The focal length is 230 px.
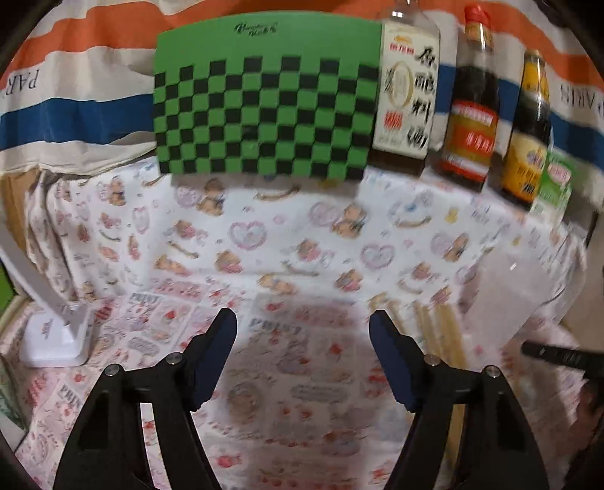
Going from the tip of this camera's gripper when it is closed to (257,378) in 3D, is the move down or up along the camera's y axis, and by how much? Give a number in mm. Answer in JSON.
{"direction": "down", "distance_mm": 72}

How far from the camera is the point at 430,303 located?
25.9cm

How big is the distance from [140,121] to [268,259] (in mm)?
230

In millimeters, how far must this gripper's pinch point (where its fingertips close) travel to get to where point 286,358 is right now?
88

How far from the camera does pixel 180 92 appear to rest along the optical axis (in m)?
0.13

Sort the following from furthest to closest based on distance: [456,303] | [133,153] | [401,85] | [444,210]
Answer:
[456,303], [133,153], [444,210], [401,85]

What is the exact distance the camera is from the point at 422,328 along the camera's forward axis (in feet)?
0.74

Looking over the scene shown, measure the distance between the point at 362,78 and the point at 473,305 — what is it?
0.27 meters

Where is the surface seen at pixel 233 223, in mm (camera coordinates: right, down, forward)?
(-64, -27, 214)

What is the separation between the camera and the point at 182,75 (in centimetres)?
11.9

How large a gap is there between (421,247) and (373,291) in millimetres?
75

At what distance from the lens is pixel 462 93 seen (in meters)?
0.16

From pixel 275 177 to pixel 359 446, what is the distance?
227 mm

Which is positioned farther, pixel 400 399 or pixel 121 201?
pixel 121 201

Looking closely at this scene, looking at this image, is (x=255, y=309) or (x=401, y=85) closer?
(x=401, y=85)

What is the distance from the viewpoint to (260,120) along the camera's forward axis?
144mm

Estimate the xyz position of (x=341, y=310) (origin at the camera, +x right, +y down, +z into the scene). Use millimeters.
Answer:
(46, 65, 249)

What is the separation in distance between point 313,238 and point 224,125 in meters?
0.13

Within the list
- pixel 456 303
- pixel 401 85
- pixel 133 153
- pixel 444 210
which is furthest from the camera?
pixel 456 303

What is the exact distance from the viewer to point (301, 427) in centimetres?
13.6

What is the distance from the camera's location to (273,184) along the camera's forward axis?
0.19 meters

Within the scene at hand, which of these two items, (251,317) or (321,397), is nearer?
(321,397)

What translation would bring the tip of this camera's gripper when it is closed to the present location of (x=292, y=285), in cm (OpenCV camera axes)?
(-0.9, 0.4, 12.6)

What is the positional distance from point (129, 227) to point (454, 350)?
0.40 meters

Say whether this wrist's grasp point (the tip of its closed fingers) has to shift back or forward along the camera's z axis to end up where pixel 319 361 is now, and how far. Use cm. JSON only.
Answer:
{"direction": "forward", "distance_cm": 6.2}

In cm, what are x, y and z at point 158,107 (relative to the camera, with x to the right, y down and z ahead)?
(-11.4, -11.6, 13.3)

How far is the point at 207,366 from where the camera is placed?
7.4 cm
